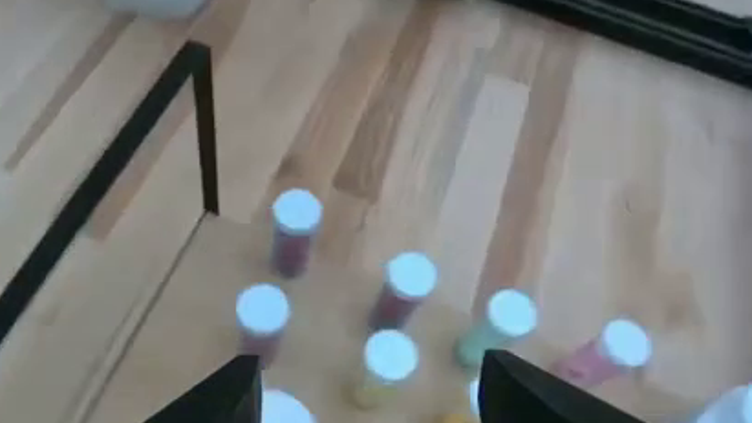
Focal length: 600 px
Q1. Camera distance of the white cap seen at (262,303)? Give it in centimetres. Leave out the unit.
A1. 30.0

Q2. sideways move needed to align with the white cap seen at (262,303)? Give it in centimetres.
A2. left 3.8

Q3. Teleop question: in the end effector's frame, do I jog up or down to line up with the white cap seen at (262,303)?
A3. down

